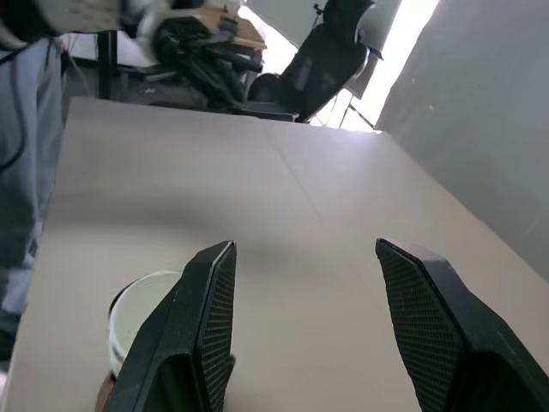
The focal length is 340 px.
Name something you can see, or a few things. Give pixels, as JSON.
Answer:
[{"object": "office chair", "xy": [330, 64]}]

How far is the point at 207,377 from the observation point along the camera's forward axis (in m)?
0.065

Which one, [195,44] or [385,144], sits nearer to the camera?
[195,44]

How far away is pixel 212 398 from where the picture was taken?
6.8 centimetres

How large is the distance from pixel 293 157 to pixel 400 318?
2.125 feet

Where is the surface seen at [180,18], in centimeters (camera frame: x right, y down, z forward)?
(-8.7, -17.9, 31.7)

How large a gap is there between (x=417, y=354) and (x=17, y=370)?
1.125 ft

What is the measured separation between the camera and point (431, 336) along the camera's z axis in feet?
0.230

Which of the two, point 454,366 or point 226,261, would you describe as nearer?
point 454,366

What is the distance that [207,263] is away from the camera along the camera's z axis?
8.2 cm

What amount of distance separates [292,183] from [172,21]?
373 millimetres

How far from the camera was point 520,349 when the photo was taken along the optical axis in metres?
0.060

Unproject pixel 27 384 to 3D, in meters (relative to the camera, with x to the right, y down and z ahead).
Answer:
(-0.204, 0.147, 0.278)

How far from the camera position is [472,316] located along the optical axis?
0.064 meters

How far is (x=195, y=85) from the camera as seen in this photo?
35.1 centimetres

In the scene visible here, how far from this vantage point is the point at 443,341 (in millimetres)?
66

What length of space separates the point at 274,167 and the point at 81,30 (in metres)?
0.402

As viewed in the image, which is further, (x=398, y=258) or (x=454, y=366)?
(x=398, y=258)
